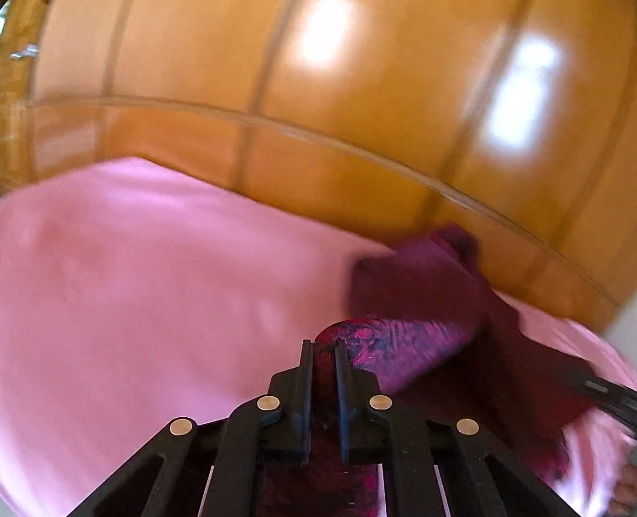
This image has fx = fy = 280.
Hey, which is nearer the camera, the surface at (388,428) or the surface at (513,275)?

the surface at (388,428)

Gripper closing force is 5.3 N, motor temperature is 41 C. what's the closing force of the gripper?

The gripper's closing force is 5.3 N.

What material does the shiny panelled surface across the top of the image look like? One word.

Wood

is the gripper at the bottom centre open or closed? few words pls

Nearly closed, gripping cloth

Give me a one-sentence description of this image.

A black gripper holds a dark maroon patterned cloth over a pink fabric surface, with glossy brown wood panelling behind it.

